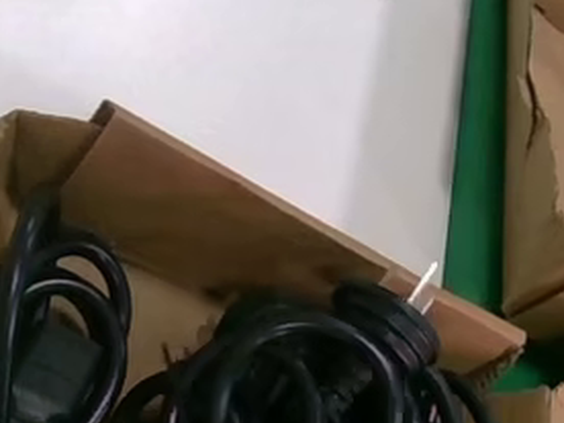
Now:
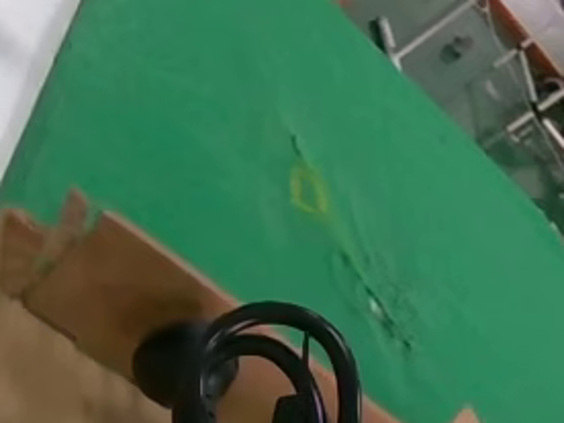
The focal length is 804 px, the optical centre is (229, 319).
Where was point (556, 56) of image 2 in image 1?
out of view
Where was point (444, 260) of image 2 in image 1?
out of view
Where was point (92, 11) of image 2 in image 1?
out of view
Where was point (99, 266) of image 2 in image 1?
out of view
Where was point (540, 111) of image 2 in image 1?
out of view
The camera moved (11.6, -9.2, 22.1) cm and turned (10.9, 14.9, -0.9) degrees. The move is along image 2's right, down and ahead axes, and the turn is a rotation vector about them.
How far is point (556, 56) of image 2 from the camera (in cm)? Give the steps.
Same point in image 1: out of view, so can't triangulate
Depth ≈ 478.5 cm
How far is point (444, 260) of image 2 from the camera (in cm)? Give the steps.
Same point in image 1: out of view, so can't triangulate
Depth ≈ 60.1 cm
